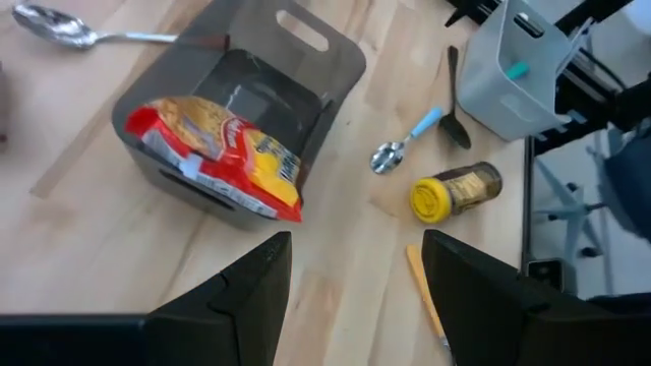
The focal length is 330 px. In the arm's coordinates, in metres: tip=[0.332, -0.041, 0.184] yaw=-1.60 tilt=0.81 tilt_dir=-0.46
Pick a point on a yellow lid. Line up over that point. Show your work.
Yellow lid: at (430, 199)
Going straight down, the gripper lands at: (246, 287)
Gap right in the picture ≈ 0.180 m
Gap up in the picture ≈ 0.092 m
Picture right, in the arm's axes = (cos(yaw), sin(yaw)) = (cos(-1.60), sin(-1.60)) = (-0.029, -1.000)
Picture up, in the arm's axes = (-sin(yaw), cos(yaw)) = (1.000, -0.029)
Move = gap right * picture right + gap up * picture up = 0.180 * (-0.029, -1.000) + 0.092 * (1.000, -0.029) = (0.087, -0.183) m
Goal = tip + move = (0.332, -0.041) + (0.087, -0.183) = (0.419, -0.224) m
Distance to move = sqrt(0.087^2 + (-0.183)^2) = 0.203 m
Lined up before the move (within 0.02 m)? 0.203 >= 0.02, so no
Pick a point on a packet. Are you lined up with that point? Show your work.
Packet: at (227, 157)
Going straight down, the gripper lands at: (246, 287)
Gap right in the picture ≈ -0.037 m
Gap up in the picture ≈ 0.066 m
Picture right, in the arm's axes = (cos(yaw), sin(yaw)) = (cos(-1.60), sin(-1.60)) = (-0.029, -1.000)
Picture up, in the arm's axes = (-sin(yaw), cos(yaw)) = (1.000, -0.029)
Move = gap right * picture right + gap up * picture up = -0.037 * (-0.029, -1.000) + 0.066 * (1.000, -0.029) = (0.067, 0.035) m
Goal = tip + move = (0.332, -0.041) + (0.067, 0.035) = (0.399, -0.006) m
Distance to move = sqrt(0.067^2 + 0.035^2) = 0.076 m
Lined up (within 0.02 m)? 0.076 >= 0.02, so no
